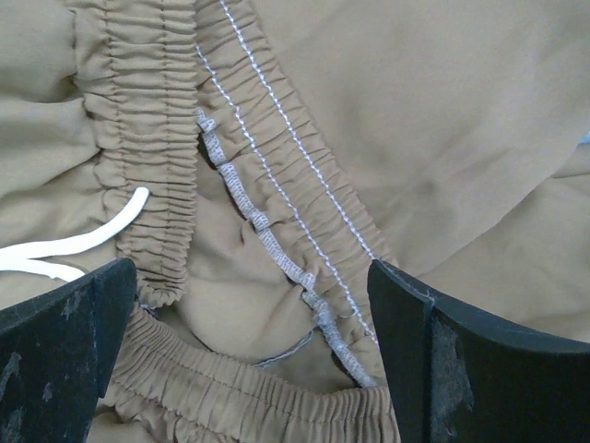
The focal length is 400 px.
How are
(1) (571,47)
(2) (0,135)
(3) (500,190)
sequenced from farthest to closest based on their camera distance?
(1) (571,47)
(3) (500,190)
(2) (0,135)

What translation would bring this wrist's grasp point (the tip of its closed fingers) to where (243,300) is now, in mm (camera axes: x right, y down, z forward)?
(-6, 17, 27)

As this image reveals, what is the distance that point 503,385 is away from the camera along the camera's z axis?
6.7cm

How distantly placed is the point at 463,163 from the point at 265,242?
3.94 inches

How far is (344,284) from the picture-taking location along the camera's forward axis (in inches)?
7.34

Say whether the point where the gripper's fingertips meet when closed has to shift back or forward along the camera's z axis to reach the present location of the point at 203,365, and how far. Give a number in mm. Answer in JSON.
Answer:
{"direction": "forward", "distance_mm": 25}

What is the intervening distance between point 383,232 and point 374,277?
0.171ft

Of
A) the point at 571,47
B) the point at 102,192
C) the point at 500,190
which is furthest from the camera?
the point at 571,47

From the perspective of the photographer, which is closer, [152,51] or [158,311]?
[152,51]

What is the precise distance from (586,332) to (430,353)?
15.1cm

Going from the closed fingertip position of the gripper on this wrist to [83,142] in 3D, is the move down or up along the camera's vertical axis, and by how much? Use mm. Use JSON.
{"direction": "up", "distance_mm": 47}

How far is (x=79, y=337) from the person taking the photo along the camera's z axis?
0.339 ft

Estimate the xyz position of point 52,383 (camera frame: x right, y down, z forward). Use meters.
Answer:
(-0.057, 0.038, 0.089)

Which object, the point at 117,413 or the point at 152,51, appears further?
the point at 117,413

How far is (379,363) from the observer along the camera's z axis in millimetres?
196

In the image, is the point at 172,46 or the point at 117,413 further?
the point at 117,413

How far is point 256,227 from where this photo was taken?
176 mm

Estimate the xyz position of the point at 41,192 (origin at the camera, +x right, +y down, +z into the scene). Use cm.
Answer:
(-10.2, -1.2, 15.4)

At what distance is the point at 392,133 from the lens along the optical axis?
193 millimetres

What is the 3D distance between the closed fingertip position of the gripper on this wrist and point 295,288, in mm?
38

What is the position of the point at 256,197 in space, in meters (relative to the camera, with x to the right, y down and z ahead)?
(-0.017, -0.011, 0.179)

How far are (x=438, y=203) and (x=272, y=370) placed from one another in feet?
0.358

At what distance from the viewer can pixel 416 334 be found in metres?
0.104

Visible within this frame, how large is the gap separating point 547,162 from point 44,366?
0.227 metres

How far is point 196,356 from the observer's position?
0.571 feet

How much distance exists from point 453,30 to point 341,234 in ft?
0.401

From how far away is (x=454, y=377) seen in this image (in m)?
0.084
